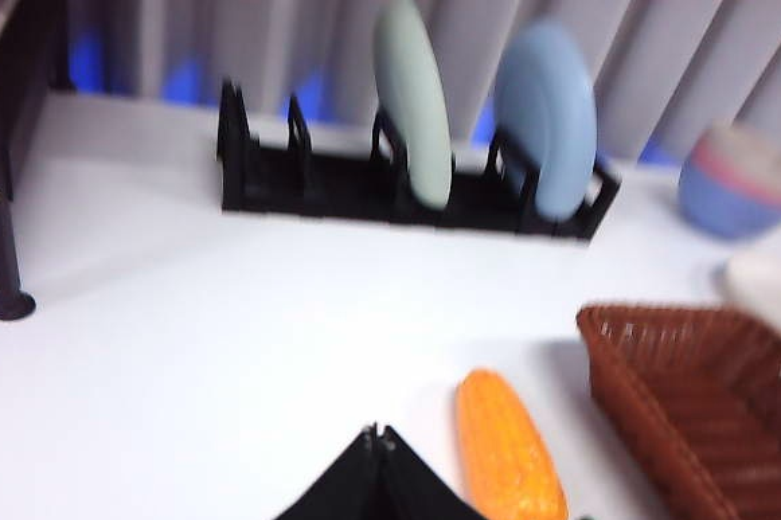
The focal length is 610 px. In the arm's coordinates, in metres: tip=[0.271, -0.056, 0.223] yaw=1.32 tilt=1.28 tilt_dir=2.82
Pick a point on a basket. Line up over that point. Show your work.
Basket: at (691, 405)
Where the gripper would land: below the picture
Offset right in the picture: about 0.294 m
Offset up in the picture: about 0.253 m
Picture right, in the arm's axes = (cos(yaw), sin(yaw)) = (cos(1.32), sin(1.32)) = (0.248, 0.969)
Picture up, in the arm's axes = (-sin(yaw), cos(yaw)) = (-0.969, 0.248)
Move = offset right * picture right + offset up * picture up = 0.294 * (0.248, 0.969) + 0.253 * (-0.969, 0.248) = (-0.172, 0.348) m
New position = tip + move = (0.271, -0.056) + (-0.172, 0.348) = (0.099, 0.292) m
Distance to move = sqrt((-0.172)^2 + 0.348^2) = 0.388 m
Lined up to begin with (within 0.02 m)? 0.388 >= 0.02, so no
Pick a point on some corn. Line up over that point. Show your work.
Corn: at (510, 456)
Where the gripper would land: below the picture
Offset right in the picture: about 0.114 m
Offset up in the picture: about 0.144 m
Picture right, in the arm's axes = (cos(yaw), sin(yaw)) = (cos(1.32), sin(1.32)) = (0.248, 0.969)
Picture up, in the arm's axes = (-sin(yaw), cos(yaw)) = (-0.969, 0.248)
Move = offset right * picture right + offset up * picture up = 0.114 * (0.248, 0.969) + 0.144 * (-0.969, 0.248) = (-0.111, 0.146) m
New position = tip + move = (0.271, -0.056) + (-0.111, 0.146) = (0.160, 0.090) m
Distance to move = sqrt((-0.111)^2 + 0.146^2) = 0.183 m
Lined up to begin with (within 0.02 m)? 0.183 >= 0.02, so no
